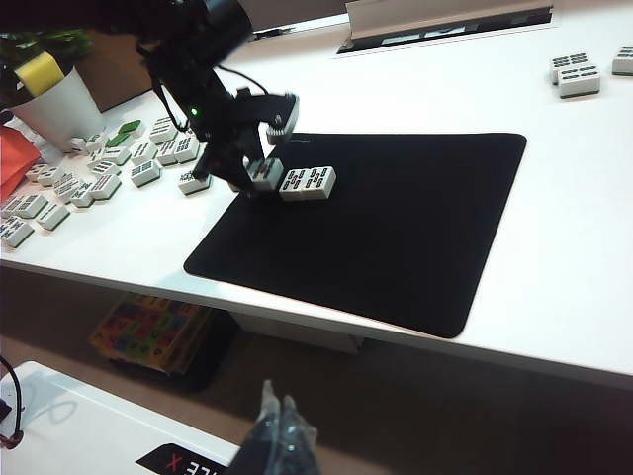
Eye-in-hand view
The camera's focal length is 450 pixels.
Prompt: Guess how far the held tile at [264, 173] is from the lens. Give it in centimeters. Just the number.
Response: 59.9

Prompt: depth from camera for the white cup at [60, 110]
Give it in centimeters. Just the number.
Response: 91.3

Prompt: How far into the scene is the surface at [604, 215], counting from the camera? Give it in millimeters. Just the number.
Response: 428

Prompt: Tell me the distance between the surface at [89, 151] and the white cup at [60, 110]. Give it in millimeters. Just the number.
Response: 95

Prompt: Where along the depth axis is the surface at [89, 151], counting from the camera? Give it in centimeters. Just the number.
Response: 93.5

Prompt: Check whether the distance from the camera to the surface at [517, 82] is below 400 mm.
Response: Nope

